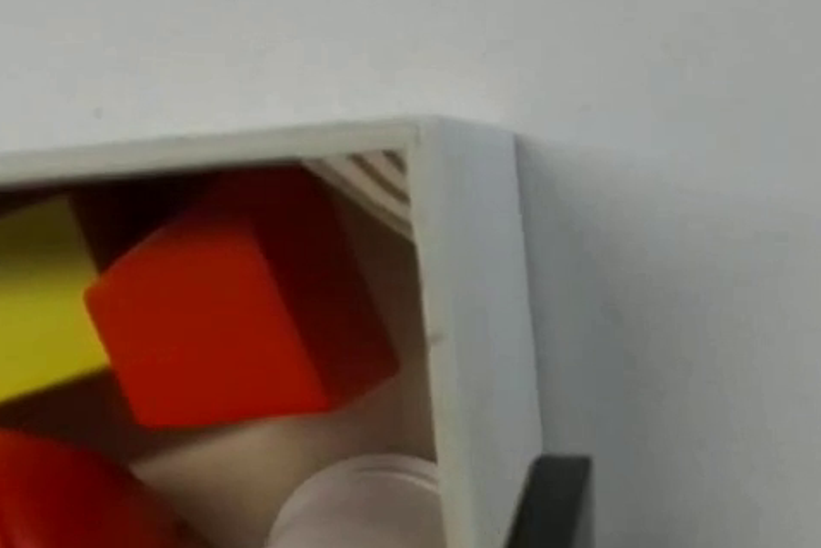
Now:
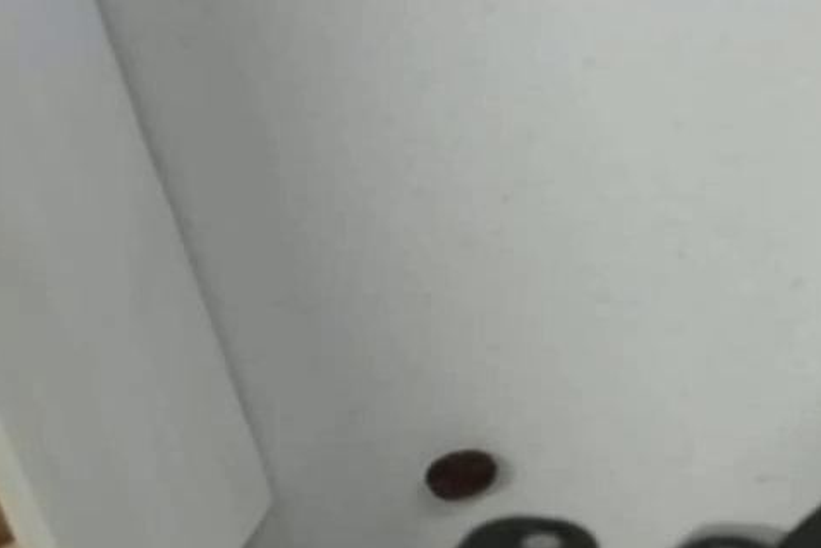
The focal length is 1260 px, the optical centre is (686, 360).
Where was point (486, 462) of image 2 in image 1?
out of view
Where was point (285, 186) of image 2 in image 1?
[644, 539]
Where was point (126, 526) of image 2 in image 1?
out of view
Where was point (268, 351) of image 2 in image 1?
out of view
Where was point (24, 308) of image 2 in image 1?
out of view
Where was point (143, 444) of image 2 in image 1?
out of view
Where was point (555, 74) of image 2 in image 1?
out of view
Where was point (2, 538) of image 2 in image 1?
out of view
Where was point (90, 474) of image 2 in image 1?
out of view
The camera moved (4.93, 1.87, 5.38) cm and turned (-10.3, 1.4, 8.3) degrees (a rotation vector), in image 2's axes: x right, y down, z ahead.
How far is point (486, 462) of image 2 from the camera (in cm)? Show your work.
Same point in image 1: out of view, so can't triangulate
Depth ≈ 20.8 cm
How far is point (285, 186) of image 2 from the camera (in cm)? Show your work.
Same point in image 1: (644, 539)
Lens distortion: small
Without the rotation = (644, 539) rotated by (10.3, -1.4, -8.3) degrees = (623, 318)
Shift in x = 623 - 285 = 338 px
Pixels from centre = 623 - 686 = -63 px
Depth = (focal length · move right - pixels from centre · move ahead) / shift = (1260 · 4.93 - (-63) · 5.38) / 338 = (6211.8 - (-338.94)) / 338 = 6550.74 / 338 = 19.4 cm
